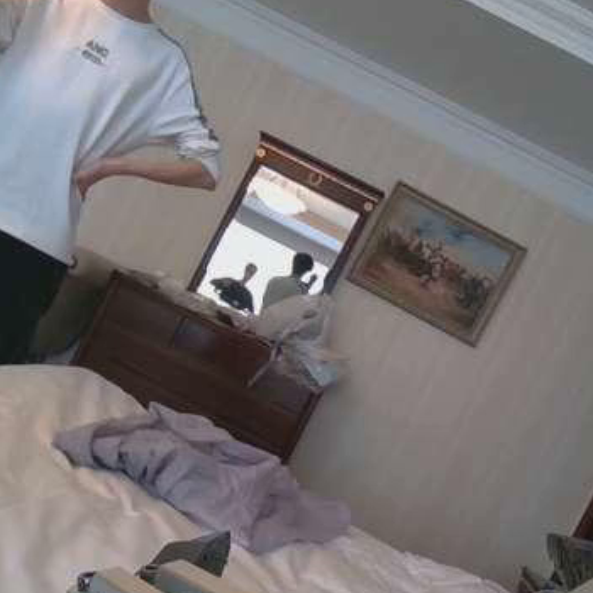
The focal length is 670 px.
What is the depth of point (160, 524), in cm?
100.6
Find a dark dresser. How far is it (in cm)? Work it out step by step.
Position in the image: (187, 365)
Edges: (94, 316), (306, 422)
Size in pixels = √((306 − 94)² + (422 − 316)²) = 237 px
True size ≈ 113.2 cm
Depth = focal length × true size ÷ size in pixels = 670 × 113.2 ÷ 237 = 320.0 cm
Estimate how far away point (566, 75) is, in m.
2.802
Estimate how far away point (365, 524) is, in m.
3.650
